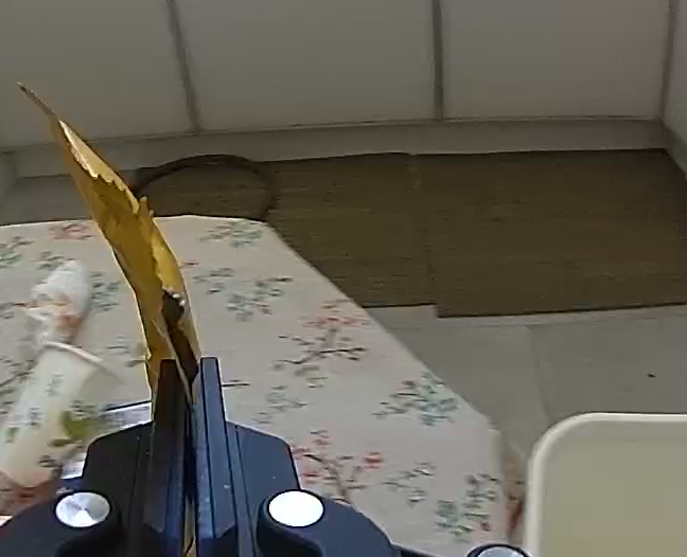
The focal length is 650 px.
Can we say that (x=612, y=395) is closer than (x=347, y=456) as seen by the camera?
No

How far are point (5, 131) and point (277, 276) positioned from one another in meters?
0.839

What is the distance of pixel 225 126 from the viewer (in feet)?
3.451

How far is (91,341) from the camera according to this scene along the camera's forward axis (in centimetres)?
43.0

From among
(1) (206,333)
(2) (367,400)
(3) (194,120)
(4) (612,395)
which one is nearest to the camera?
(2) (367,400)

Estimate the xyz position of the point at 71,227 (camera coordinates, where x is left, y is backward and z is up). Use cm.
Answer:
(23.2, -52.7, 4.3)

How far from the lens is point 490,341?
2.585ft

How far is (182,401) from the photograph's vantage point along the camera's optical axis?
0.346ft

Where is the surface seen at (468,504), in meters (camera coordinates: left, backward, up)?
(-0.071, -0.335, -0.121)

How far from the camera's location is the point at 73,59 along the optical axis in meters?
0.964

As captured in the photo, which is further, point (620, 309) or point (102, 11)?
point (102, 11)

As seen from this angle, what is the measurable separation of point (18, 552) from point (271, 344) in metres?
0.372

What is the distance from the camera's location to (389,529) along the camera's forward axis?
0.325m

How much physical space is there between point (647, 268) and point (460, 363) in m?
0.331

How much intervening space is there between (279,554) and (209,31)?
3.203ft

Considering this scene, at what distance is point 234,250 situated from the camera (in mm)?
506

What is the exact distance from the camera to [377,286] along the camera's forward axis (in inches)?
34.41
